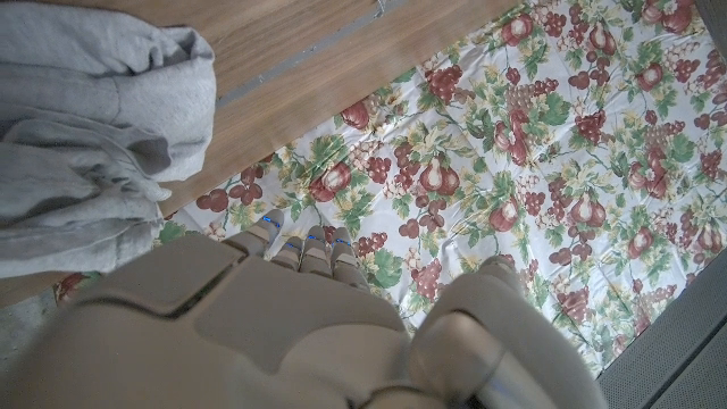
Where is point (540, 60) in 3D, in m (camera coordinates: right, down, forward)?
(0.449, -0.342, 0.622)

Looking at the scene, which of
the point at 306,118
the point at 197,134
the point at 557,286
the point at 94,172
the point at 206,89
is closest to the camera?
the point at 94,172

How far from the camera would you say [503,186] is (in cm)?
57.6

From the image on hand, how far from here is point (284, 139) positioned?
18.49 inches

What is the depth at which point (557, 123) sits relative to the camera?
0.634 metres

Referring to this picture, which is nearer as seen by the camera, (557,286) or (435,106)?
(435,106)

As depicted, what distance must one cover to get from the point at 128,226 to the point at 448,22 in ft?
1.692

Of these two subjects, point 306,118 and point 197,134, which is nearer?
point 197,134

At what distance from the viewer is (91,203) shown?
0.125m

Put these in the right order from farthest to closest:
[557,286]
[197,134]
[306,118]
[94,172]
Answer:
1. [557,286]
2. [306,118]
3. [197,134]
4. [94,172]

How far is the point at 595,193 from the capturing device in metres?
0.644

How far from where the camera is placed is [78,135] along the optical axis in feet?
0.434

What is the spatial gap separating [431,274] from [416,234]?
0.091 meters

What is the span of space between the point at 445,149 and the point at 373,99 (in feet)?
0.644

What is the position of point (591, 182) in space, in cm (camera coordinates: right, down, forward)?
(59.4, -6.7, 64.2)

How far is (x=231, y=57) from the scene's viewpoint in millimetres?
205

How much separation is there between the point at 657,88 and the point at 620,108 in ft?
0.422

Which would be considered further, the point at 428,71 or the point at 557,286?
the point at 557,286

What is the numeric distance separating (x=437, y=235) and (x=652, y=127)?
25.58 inches

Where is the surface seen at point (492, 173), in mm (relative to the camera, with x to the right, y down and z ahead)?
(304, -78, 571)

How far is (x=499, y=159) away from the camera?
57.8 centimetres

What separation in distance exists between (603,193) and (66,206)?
0.934 metres

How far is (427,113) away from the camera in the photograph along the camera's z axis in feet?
1.890
